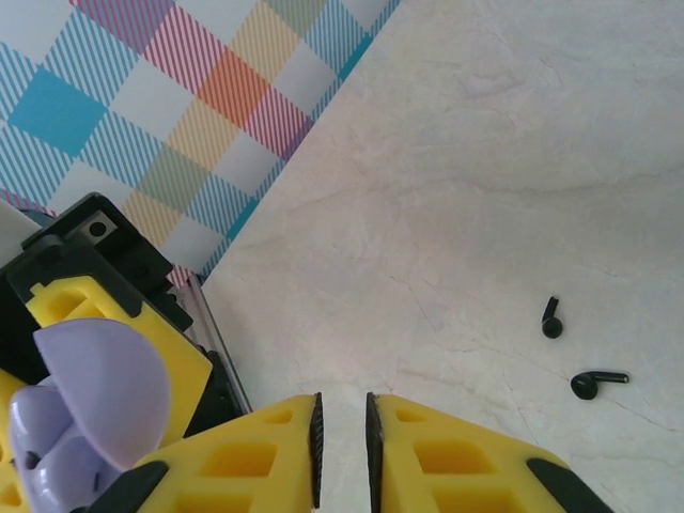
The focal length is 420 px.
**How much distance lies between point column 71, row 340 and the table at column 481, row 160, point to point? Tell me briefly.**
My estimate is 16 in.

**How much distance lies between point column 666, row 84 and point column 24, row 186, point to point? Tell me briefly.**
My estimate is 29 in.

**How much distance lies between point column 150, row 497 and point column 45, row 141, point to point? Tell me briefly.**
My estimate is 26 in.

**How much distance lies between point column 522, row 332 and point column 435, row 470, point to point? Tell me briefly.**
My estimate is 11 in.

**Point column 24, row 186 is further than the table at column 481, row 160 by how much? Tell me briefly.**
About 7 in further away.

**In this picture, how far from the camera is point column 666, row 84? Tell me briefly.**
13 in.

